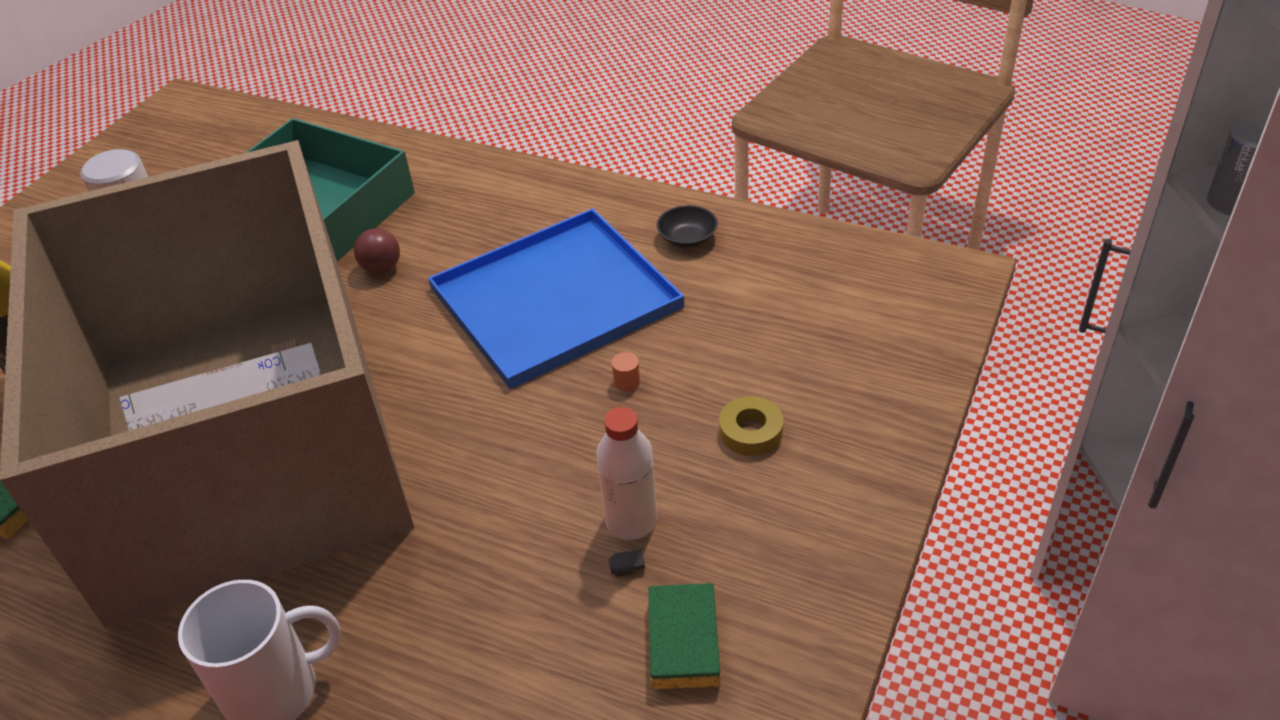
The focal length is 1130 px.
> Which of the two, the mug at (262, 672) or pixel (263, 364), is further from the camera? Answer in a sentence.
Of the pair the mug at (262, 672) and pixel (263, 364), the one farther out is pixel (263, 364).
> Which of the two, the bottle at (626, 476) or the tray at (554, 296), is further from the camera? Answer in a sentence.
Of the pair the bottle at (626, 476) and the tray at (554, 296), the one farther out is the tray.
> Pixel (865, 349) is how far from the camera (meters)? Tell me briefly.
The distance from the camera to pixel (865, 349) is 1.28 meters.
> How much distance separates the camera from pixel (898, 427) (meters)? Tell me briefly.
Pixel (898, 427) is at a depth of 1.19 meters.
